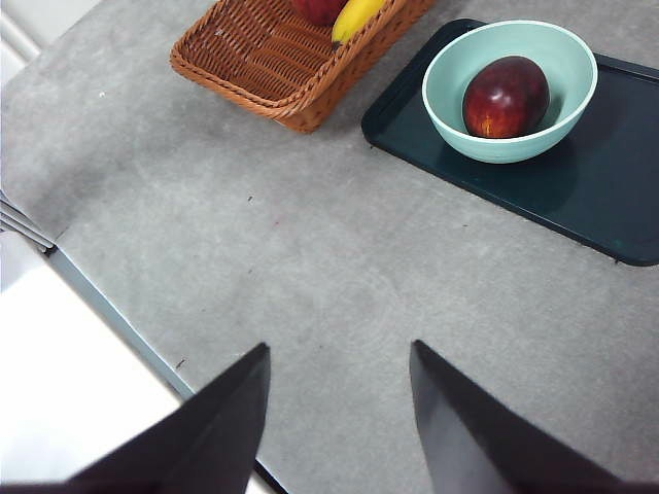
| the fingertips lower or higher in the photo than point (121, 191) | lower |
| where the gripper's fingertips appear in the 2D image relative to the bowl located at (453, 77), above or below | below |
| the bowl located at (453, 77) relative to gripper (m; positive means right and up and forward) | +0.096, +0.062, +0.306 |
